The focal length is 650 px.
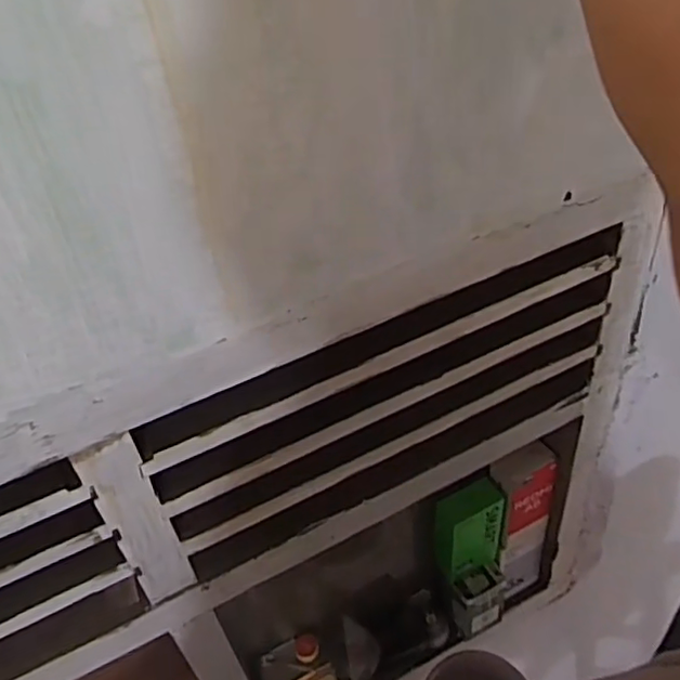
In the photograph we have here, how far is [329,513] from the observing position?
2.568 feet

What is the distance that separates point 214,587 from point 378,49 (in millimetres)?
596

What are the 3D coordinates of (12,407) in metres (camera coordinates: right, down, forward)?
(-0.246, 0.051, 0.492)

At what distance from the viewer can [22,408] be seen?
49.7 cm

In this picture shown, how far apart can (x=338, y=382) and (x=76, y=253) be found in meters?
0.307

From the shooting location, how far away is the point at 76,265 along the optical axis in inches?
17.65

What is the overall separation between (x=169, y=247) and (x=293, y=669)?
87.8cm

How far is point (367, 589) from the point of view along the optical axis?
3.864ft

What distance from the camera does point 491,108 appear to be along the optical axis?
1.765 feet

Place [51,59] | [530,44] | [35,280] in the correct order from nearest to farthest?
[51,59], [35,280], [530,44]

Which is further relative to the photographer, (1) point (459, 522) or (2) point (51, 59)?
(1) point (459, 522)

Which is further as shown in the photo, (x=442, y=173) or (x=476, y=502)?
(x=476, y=502)

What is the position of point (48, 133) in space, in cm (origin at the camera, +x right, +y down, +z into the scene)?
(-17.6, -12.5, 39.5)

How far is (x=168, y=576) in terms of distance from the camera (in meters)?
0.705

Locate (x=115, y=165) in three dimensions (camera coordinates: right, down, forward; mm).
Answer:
(-145, -113, 423)

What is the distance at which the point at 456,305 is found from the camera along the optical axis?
26.08 inches

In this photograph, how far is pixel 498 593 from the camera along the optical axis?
3.798 ft

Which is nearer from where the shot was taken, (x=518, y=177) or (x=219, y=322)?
(x=219, y=322)

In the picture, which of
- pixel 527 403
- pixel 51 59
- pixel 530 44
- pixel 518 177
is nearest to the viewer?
pixel 51 59

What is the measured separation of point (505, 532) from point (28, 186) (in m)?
0.952

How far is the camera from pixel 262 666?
3.600ft

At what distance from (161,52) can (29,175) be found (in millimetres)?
111

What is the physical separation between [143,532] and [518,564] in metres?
0.826
